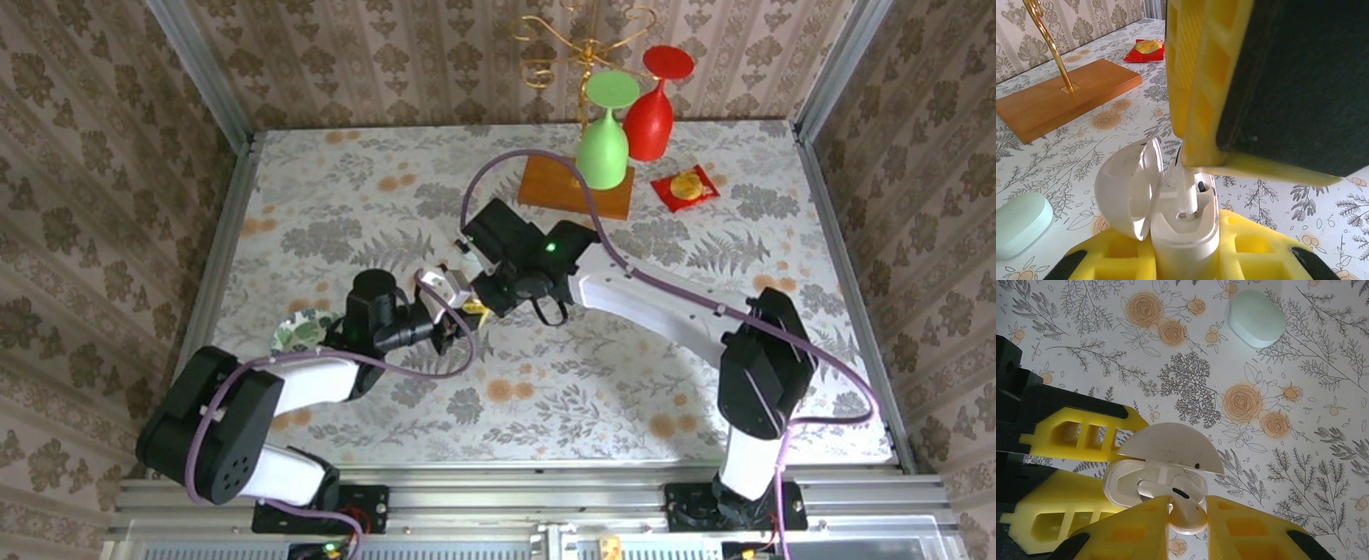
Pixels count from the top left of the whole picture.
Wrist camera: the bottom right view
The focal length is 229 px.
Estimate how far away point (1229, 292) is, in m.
0.25
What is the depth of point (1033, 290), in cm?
25.1
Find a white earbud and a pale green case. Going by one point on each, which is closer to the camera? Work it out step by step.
White earbud: at (1183, 513), depth ~ 9.2 cm
Pale green case: at (1256, 317), depth ~ 22.1 cm
Depths: 9.2 < 22.1
Closer: white earbud
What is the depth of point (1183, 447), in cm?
8.9
